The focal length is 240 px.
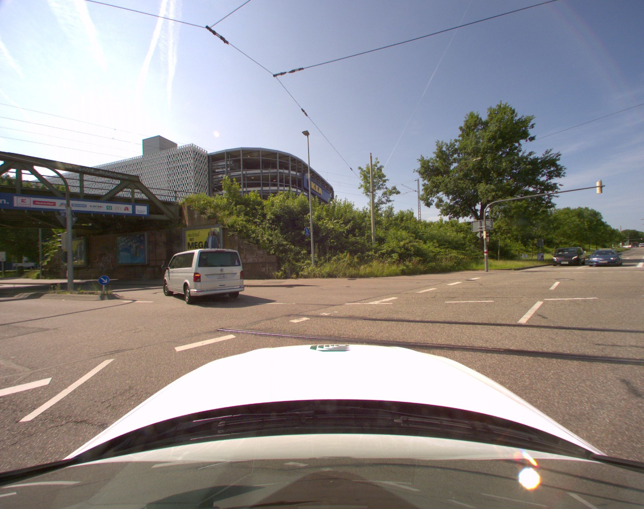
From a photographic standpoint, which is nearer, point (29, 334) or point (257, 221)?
point (29, 334)

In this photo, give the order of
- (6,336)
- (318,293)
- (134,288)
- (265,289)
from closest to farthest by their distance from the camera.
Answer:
1. (6,336)
2. (318,293)
3. (265,289)
4. (134,288)

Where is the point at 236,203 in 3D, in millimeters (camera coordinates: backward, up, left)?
(-22502, 4533, 8414)

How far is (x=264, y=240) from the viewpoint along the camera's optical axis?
714 inches

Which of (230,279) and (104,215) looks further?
(104,215)

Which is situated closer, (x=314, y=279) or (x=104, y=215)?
(x=314, y=279)

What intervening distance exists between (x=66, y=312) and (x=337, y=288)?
10038mm

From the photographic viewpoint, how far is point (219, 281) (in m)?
8.32

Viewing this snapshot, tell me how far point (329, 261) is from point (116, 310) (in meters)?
12.3

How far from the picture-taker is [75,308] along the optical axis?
8919 mm

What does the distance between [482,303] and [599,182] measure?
60.4ft

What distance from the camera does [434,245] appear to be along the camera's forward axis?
77.6ft

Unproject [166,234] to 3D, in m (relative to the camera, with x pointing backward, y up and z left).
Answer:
(-20.61, 1.60, 13.69)

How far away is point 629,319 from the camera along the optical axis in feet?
16.0

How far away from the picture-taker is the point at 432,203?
121ft

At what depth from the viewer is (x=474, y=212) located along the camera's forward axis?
3555 centimetres

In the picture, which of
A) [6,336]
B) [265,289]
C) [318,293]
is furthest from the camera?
[265,289]

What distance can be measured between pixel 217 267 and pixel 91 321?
3450 millimetres

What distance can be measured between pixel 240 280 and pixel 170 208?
16.6m

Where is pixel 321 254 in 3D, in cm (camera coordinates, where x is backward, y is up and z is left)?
(-1828, -7, 40)

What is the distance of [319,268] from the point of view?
16.4 meters

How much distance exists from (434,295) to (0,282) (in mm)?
35068

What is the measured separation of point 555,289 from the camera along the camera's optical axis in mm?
8837
